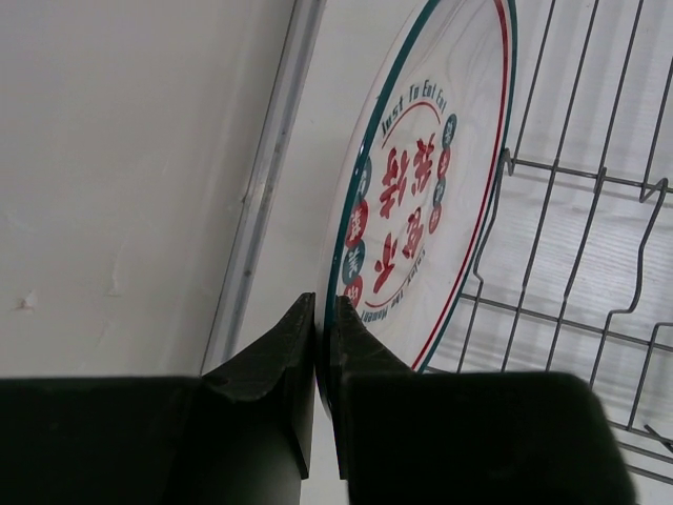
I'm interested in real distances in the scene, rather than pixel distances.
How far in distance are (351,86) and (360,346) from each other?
0.320 metres

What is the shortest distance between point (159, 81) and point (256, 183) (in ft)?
0.455

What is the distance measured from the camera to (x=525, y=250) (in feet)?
1.066

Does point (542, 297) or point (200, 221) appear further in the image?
point (200, 221)

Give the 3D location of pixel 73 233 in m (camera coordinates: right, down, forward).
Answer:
(-0.151, -0.014, 0.231)

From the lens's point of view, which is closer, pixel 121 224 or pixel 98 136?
pixel 98 136

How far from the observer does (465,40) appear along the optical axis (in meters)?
0.180

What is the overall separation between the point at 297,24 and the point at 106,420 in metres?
0.425

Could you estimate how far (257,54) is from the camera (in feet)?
1.218

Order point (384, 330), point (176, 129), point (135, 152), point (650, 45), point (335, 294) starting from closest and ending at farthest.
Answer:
point (335, 294)
point (384, 330)
point (135, 152)
point (176, 129)
point (650, 45)

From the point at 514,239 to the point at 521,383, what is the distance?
0.320m

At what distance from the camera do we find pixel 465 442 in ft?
0.099

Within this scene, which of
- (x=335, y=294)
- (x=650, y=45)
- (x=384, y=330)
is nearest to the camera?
(x=335, y=294)

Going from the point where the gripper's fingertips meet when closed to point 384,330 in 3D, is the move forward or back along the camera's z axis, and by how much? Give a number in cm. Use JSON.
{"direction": "forward", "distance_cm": 6.6}

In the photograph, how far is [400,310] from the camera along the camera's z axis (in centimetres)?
22.9

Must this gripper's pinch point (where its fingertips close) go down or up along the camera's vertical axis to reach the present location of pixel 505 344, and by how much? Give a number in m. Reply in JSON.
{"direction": "down", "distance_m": 0.052}

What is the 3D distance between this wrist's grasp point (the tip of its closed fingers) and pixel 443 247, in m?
0.131

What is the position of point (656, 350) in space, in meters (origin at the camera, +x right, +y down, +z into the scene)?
(0.236, 0.069, 0.303)

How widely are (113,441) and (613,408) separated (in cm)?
36.7

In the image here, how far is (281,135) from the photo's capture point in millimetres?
379

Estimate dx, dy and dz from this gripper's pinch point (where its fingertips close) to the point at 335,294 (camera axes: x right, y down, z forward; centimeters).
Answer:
(0.5, -0.5, -1.4)

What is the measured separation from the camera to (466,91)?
20.6 centimetres

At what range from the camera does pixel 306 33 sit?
38.2cm

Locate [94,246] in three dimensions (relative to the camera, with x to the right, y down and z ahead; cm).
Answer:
(-14.9, -0.7, 24.7)

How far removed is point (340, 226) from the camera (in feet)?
0.416

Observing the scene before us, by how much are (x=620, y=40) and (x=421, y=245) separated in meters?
0.255

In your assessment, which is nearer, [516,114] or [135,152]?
[135,152]
